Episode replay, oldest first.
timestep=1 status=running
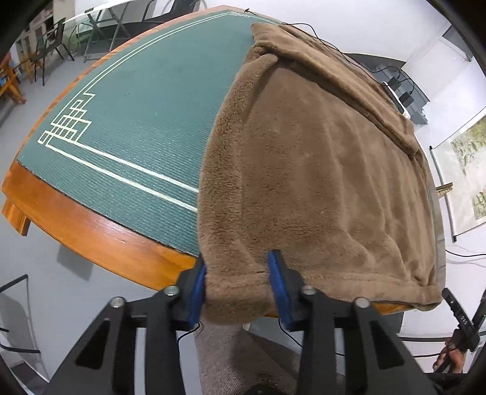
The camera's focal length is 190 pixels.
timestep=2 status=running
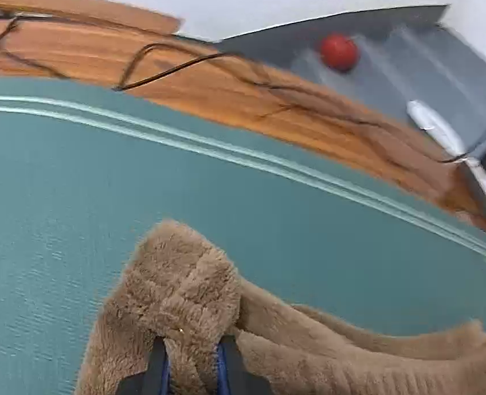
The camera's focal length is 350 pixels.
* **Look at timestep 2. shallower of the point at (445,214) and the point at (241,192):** The point at (241,192).
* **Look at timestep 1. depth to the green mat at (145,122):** 13 cm.
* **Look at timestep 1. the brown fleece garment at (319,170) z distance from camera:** 15 cm.
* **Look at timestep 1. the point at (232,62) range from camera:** 21 cm.
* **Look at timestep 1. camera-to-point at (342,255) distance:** 12 cm.
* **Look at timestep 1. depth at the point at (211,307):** 9 cm.
